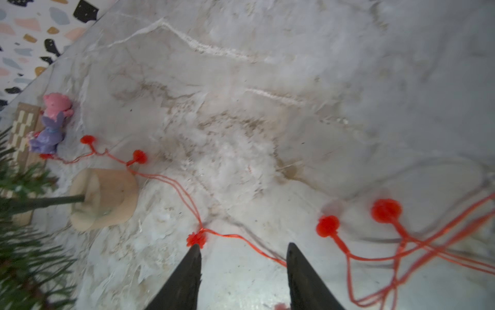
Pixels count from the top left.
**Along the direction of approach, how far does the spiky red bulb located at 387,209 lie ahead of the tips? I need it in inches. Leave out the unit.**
1.6

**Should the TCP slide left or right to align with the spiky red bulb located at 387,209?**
right

